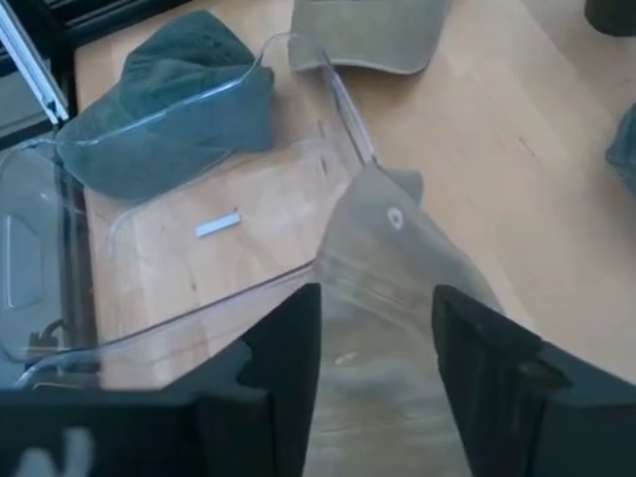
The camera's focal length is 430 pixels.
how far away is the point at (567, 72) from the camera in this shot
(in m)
The depth is 0.374 m.
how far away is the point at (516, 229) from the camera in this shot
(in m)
The depth is 0.330 m.
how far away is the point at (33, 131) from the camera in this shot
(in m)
The depth is 0.501 m.
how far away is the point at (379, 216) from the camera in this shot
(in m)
The depth is 0.187 m.
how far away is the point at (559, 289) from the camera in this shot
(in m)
The depth is 0.306 m.
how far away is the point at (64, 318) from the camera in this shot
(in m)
The depth is 0.378 m.
